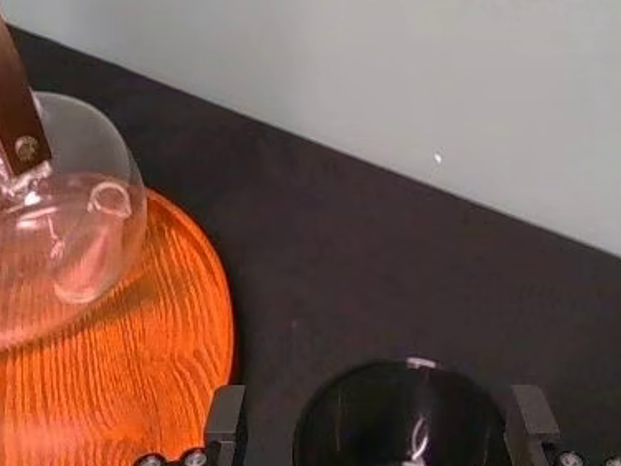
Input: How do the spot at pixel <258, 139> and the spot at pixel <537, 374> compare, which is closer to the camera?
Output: The spot at pixel <537, 374>.
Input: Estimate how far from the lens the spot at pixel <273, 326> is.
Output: 0.318 m.
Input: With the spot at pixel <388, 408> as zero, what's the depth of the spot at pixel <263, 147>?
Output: 0.225 m.
